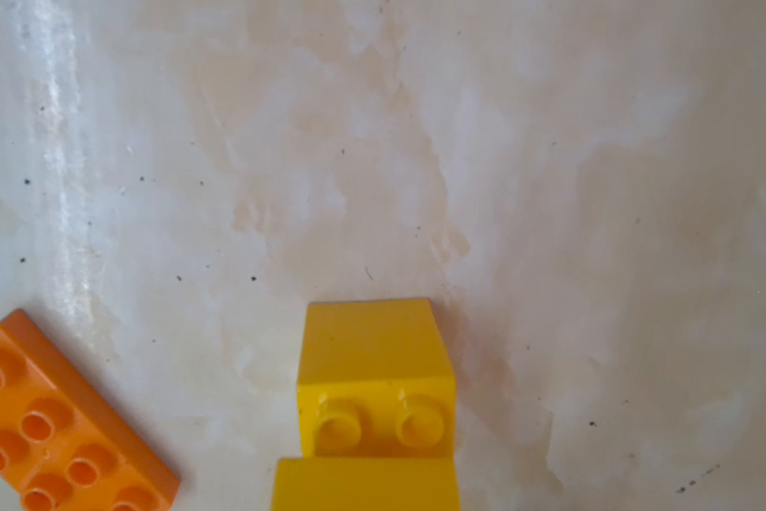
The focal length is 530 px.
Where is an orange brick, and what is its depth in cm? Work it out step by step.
Location: (9, 392)
Edges: (5, 480), (98, 395)
Size in the image = √((98 − 5)² + (480 − 395)²) = 126 px
True size ≈ 3.4 cm
Distance = focal length × true size / size in the image = 530 × 3.4 / 126 = 14.3 cm
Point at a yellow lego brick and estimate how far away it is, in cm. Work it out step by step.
Location: (377, 373)
Edges: (298, 378), (453, 378)
Size in the image = 453 − 298 = 155 px
True size ≈ 3.1 cm
Distance = focal length × true size / size in the image = 530 × 3.1 / 155 = 10.6 cm
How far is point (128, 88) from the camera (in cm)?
11.9
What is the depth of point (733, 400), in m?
0.158
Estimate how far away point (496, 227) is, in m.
0.135
